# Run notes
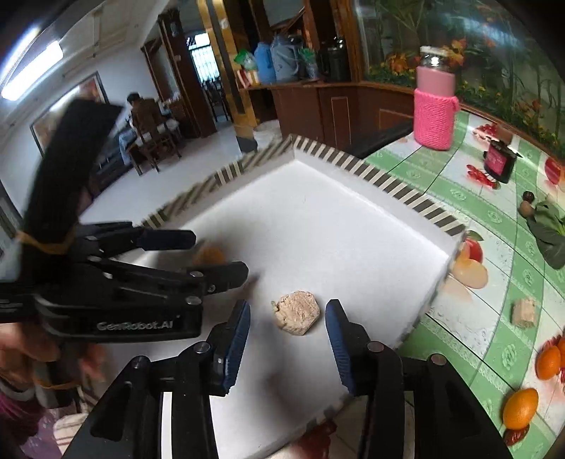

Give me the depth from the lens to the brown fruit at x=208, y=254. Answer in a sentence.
Its depth is about 0.18 m.

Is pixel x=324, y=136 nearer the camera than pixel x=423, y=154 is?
no

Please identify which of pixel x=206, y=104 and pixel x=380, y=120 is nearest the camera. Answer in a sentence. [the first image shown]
Pretty sure it's pixel x=380, y=120.

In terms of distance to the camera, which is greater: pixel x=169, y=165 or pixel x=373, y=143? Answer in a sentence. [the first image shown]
Pixel x=169, y=165 is further away.

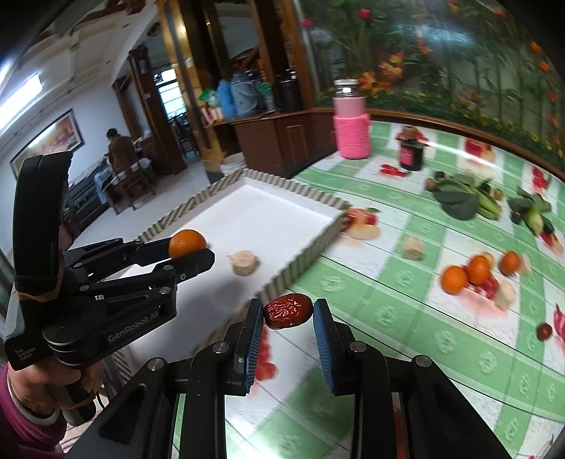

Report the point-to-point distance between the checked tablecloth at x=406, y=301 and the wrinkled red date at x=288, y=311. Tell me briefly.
Straight line: 0.15 m.

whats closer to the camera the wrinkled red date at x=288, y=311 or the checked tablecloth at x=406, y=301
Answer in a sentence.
The wrinkled red date sits closer.

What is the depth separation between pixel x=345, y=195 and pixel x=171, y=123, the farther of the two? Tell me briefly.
Approximately 2.91 m.

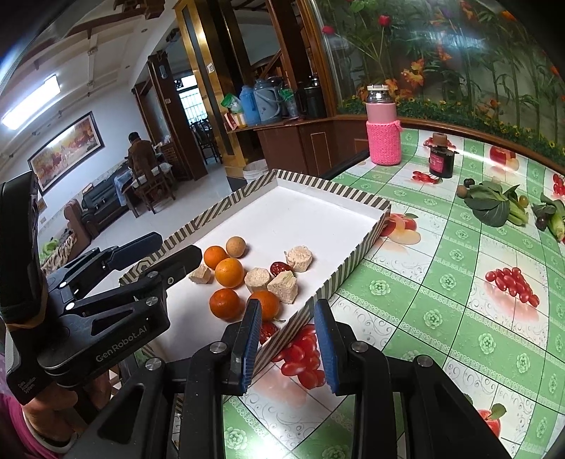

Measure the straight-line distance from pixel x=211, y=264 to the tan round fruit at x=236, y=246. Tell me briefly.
Around 0.04 m, point to point.

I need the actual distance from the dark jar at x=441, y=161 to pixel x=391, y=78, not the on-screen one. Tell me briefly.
Approximately 0.97 m.

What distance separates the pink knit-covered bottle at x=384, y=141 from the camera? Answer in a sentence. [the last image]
The camera is 0.39 m from the pink knit-covered bottle at x=384, y=141.

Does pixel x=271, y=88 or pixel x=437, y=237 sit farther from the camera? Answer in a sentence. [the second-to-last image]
Pixel x=271, y=88 is further away.

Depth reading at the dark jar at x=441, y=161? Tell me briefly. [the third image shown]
0.33 m.

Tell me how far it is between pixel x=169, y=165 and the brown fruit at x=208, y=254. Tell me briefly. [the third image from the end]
3.07 m or so.

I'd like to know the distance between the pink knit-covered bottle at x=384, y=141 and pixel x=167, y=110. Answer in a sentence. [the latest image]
I'd say 3.57 m.

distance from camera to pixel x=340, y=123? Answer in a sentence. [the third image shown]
I'd estimate 1.20 m.

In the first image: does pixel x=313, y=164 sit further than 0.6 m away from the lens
no

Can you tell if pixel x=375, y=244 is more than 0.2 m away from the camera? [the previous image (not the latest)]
yes

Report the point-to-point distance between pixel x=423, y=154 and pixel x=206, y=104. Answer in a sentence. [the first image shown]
It comes to 3.62 m.

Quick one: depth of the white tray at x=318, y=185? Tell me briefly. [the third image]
0.33 m from the camera.

